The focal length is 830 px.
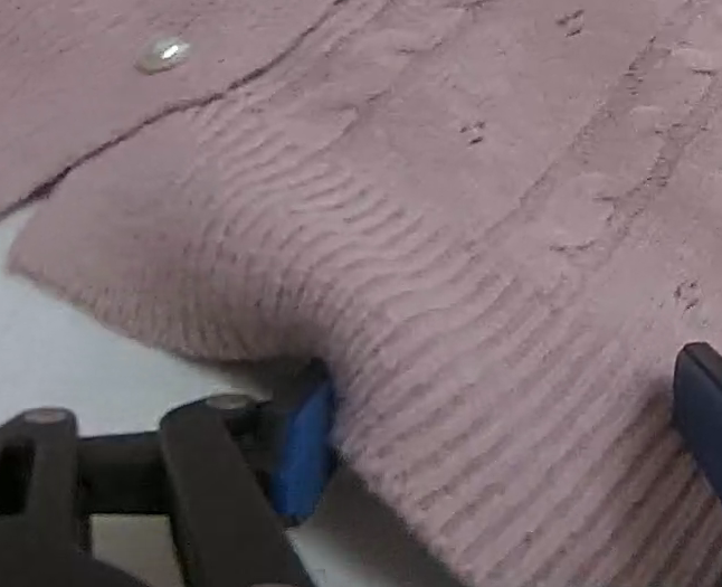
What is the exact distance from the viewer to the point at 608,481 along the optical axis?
0.438ft

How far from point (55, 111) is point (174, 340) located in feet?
0.233

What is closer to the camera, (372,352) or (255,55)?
(372,352)

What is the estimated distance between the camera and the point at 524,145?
201 mm

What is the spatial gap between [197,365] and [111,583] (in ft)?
0.337

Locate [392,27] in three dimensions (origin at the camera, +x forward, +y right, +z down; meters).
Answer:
(0.213, 0.007, -0.070)

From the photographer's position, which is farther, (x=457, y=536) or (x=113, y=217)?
(x=113, y=217)

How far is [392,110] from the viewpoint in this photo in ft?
0.667

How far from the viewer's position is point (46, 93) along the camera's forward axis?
0.641ft

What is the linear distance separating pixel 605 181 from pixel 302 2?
9.4 cm

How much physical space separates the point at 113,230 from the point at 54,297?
2.0 cm

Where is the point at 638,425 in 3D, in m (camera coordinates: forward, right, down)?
(0.139, 0.048, 0.024)

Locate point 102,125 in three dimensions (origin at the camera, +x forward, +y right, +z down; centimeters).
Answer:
(19.2, -6.3, -3.8)

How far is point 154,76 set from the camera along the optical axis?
7.85 inches

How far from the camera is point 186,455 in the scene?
0.292ft

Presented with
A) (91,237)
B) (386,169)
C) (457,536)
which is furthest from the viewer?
(386,169)

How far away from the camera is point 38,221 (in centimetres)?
17.9

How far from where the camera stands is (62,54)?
0.659 ft

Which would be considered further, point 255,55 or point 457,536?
point 255,55

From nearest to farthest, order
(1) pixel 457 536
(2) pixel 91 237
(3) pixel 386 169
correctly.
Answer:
1. (1) pixel 457 536
2. (2) pixel 91 237
3. (3) pixel 386 169

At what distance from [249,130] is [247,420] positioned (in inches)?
4.09

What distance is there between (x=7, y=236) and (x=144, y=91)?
50mm

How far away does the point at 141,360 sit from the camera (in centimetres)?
16.8
